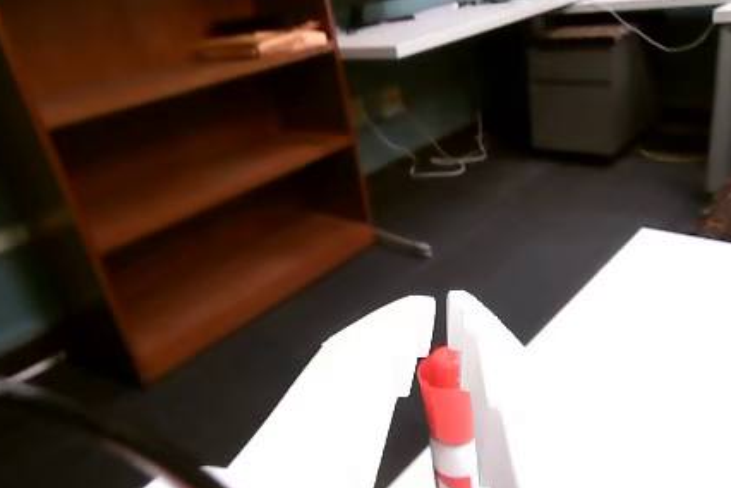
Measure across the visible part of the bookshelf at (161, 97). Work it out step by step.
Real span ≈ 87.8 cm
Edges: (1, 173), (334, 17)
Span in the image = √((334 − 1)² + (173 − 17)²) = 368 px
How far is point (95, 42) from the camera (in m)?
1.417
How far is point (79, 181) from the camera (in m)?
1.449
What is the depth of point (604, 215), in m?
1.740
